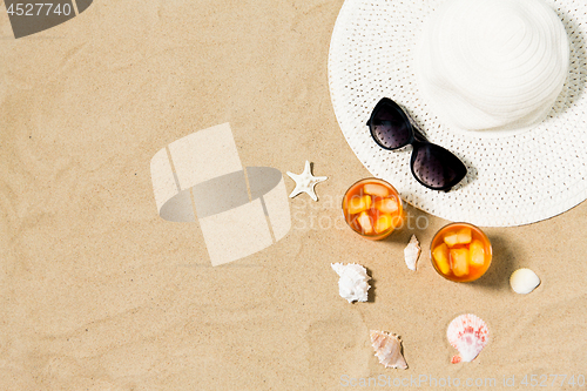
Now find how far the sunglasses frame near 417,143 is from the white starfish near 305,182. A rough figure will do.
15 centimeters
depth from camera for the sunglasses frame near 417,143
A rough figure will do.
61 centimeters
how far is it the point at 209,161 to the black sunglasses near 423,150
A rough figure will do.
28 centimeters
Identify whichever of the point at 231,143 and the sunglass lens near 437,167 lies farther from the camera.
the point at 231,143
